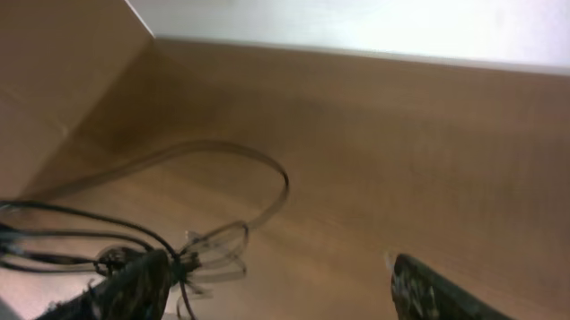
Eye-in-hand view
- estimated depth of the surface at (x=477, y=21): 0.503 m
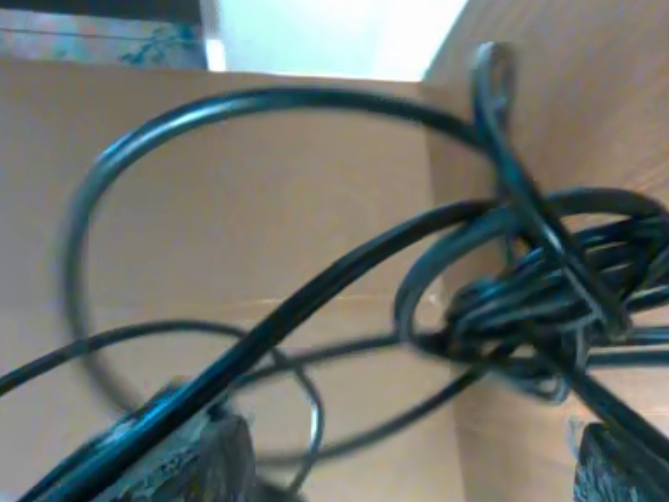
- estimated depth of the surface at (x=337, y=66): 1.017 m
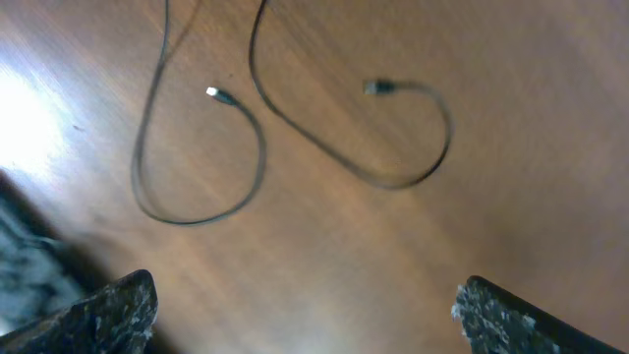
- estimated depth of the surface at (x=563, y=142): 0.382 m
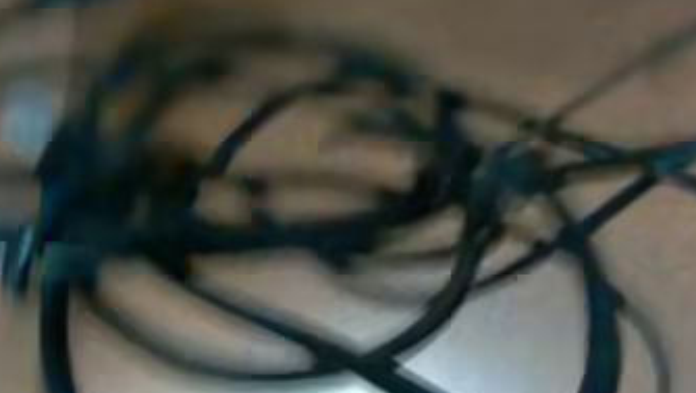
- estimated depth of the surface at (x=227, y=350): 0.515 m
